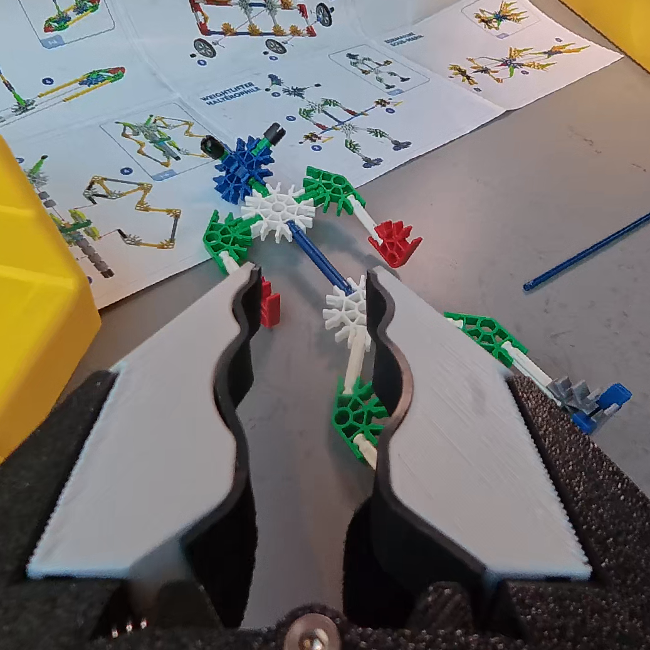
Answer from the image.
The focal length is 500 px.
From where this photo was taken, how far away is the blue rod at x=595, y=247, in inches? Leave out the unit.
11.3
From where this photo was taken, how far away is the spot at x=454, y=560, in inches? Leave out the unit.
2.6
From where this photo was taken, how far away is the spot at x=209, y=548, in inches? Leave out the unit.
2.7
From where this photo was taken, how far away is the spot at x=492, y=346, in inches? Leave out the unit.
8.4
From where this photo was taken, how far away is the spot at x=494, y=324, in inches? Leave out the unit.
8.7
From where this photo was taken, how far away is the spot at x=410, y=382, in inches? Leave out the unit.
3.7
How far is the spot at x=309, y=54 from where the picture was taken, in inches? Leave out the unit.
16.0
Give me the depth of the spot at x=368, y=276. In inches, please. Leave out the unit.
5.3
